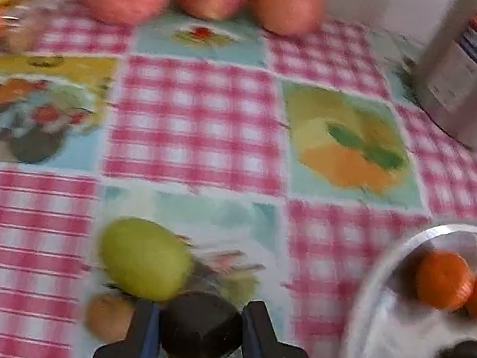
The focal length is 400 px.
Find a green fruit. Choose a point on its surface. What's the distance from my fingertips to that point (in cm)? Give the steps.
Where the fingertips would meet: at (194, 310), depth ≈ 13.1 cm
Green fruit: at (146, 260), depth ≈ 20.0 cm
Forward = object depth − fingertip depth = 20.0 − 13.1 = 6.9 cm
Right of the fingertips ≈ -2.4 cm
Down from the fingertips ≈ -0.7 cm
Straight-line distance = √(forward² + right² + down²) = √(6.9² + (-2.4)² + (-0.7)²) = 7.3 cm
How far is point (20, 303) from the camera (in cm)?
20.9
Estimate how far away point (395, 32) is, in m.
0.415
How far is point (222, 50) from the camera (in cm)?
33.6
